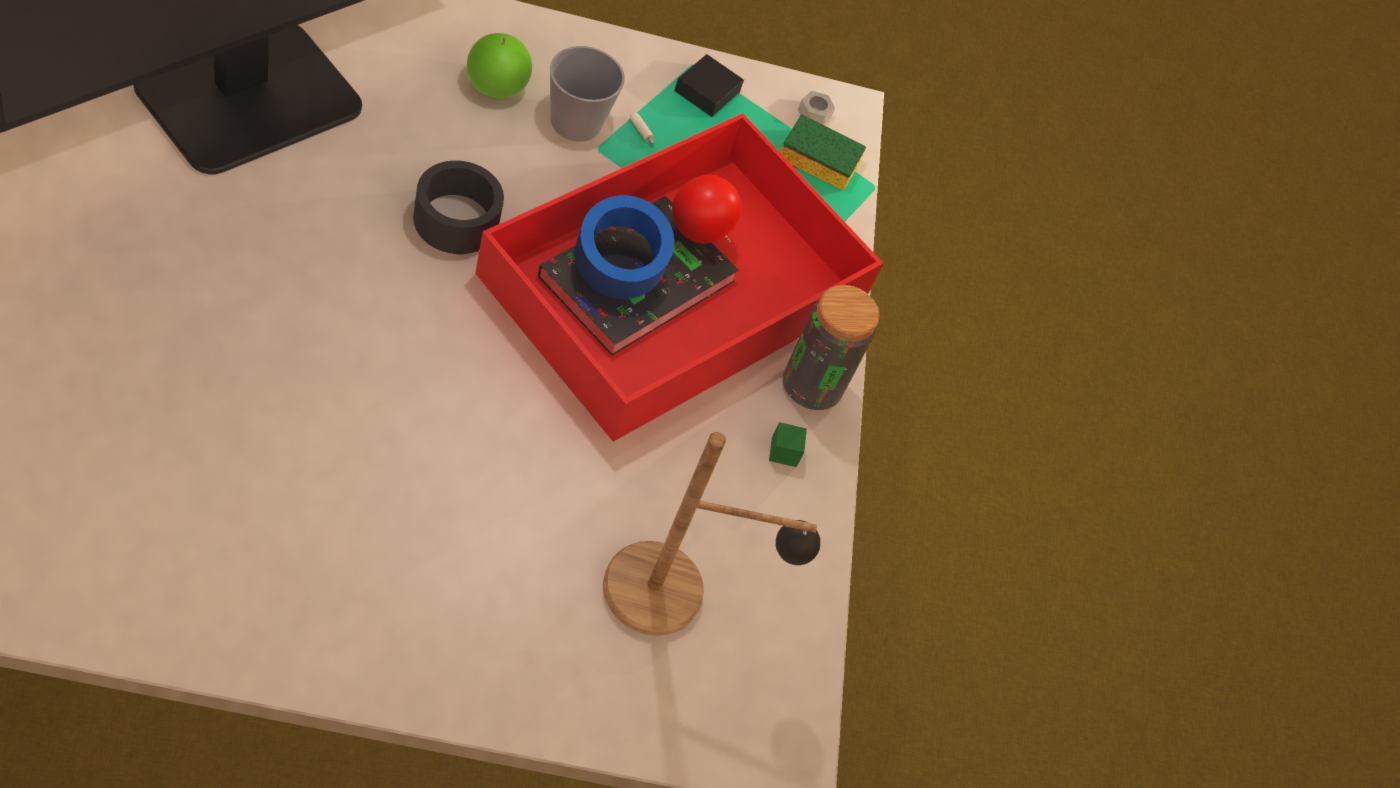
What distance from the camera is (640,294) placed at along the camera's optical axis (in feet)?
6.183

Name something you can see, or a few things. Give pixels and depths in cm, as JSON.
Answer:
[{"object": "box", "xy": [709, 85], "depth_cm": 210.2}]

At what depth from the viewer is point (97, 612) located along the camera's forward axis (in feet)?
5.160

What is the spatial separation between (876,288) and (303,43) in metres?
1.305

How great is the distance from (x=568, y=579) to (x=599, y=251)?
410 millimetres

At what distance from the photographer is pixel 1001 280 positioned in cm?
310.0

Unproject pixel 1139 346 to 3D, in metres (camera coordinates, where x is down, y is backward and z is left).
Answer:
(-0.087, -3.085, -0.807)

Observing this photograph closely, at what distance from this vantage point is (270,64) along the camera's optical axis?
77.98 inches

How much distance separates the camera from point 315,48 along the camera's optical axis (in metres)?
2.010

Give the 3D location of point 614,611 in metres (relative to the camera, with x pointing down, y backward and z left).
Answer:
(0.218, -1.683, 0.086)

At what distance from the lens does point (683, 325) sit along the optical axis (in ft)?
6.266

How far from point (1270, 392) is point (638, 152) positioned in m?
1.565

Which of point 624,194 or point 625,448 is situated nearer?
point 625,448

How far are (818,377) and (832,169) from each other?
0.349m

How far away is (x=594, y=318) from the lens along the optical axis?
6.102 feet

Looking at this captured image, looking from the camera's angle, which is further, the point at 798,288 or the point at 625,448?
the point at 798,288

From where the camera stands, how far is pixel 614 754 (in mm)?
1608

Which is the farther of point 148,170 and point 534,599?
point 148,170
